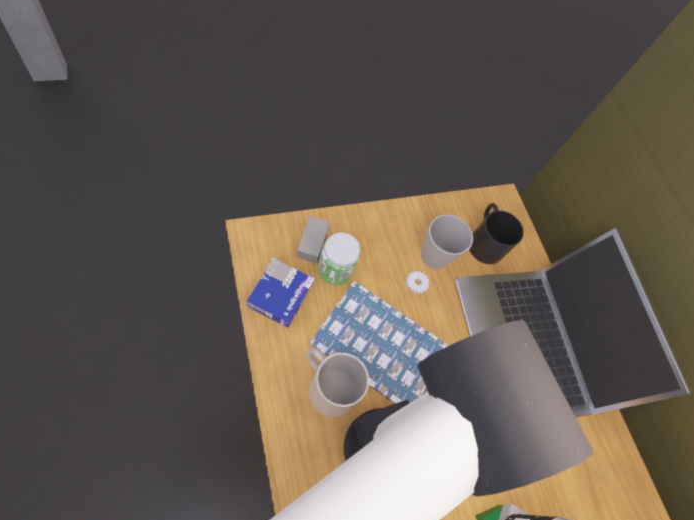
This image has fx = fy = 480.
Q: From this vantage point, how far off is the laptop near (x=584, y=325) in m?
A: 0.94
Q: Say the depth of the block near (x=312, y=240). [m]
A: 0.95
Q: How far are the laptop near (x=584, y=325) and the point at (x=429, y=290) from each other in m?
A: 0.30
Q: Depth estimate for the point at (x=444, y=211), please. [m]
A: 1.08
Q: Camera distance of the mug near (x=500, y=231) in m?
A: 1.05
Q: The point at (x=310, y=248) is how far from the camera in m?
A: 0.94
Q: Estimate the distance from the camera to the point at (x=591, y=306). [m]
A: 0.93
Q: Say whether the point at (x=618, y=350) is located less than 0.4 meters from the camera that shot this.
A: No.
